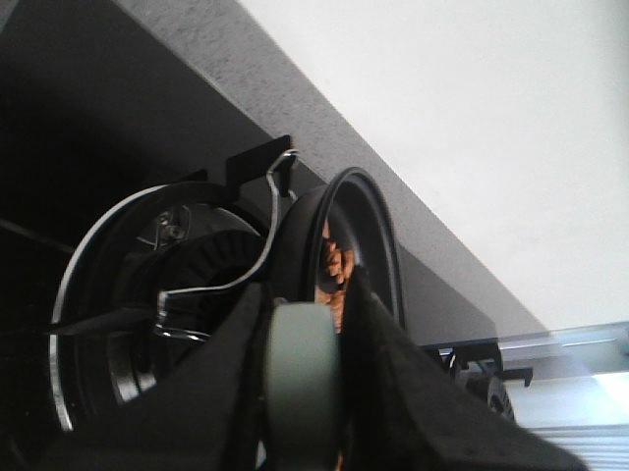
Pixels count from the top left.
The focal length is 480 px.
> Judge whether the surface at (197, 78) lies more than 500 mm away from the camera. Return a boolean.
False
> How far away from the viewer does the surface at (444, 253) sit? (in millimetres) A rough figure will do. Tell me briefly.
The camera is 693 mm from the surface at (444, 253).
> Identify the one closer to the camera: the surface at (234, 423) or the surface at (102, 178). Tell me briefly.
The surface at (234, 423) is nearer the lens.
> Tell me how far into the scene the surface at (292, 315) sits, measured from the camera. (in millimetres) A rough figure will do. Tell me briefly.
Close to 110 mm.
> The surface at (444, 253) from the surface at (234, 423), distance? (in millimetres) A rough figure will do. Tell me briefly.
Around 659 mm.
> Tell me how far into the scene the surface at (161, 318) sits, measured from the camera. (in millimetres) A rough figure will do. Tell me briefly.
It's 188 mm away.
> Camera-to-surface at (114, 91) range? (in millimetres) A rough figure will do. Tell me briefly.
Approximately 276 mm.
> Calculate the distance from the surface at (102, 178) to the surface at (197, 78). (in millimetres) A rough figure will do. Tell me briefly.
I get 118 mm.
